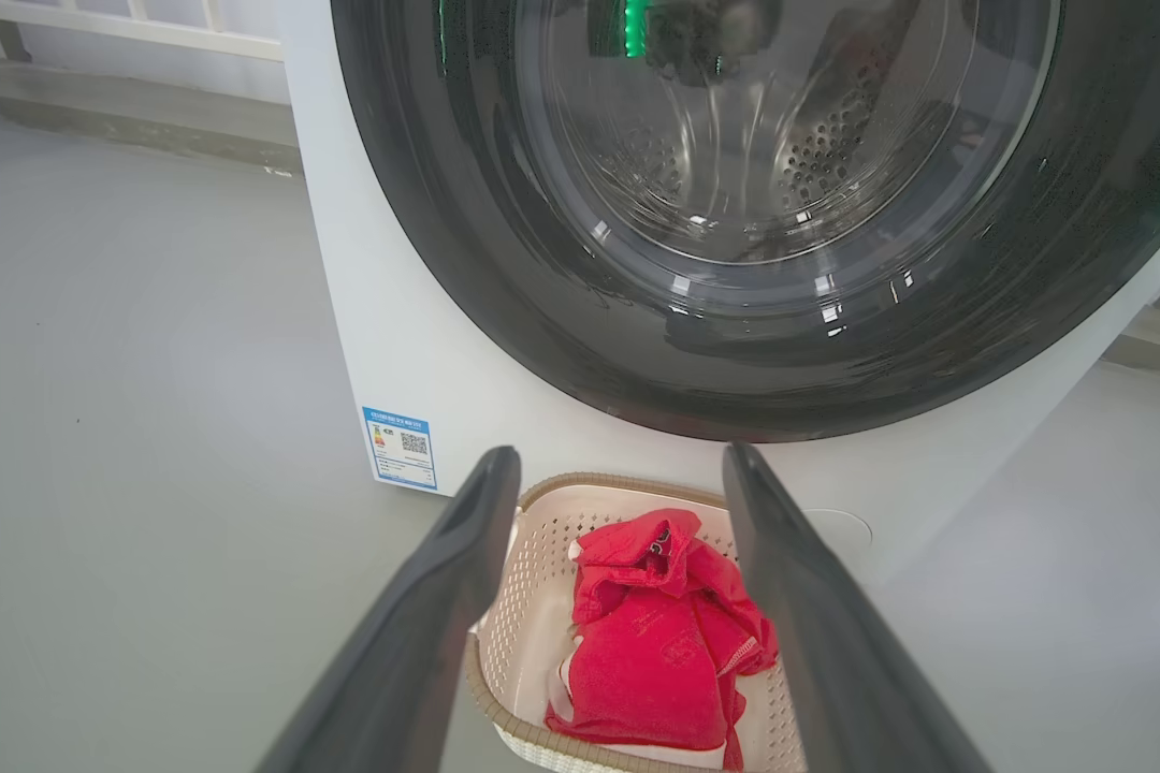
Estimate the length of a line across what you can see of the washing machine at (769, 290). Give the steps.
True span ≈ 64.3 cm
Edges: (330, 290), (1158, 290)
Apparent span = 1158 − 330 = 828 px
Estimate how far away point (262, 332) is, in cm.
79.1
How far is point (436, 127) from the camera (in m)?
0.352
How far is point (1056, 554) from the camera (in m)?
0.764
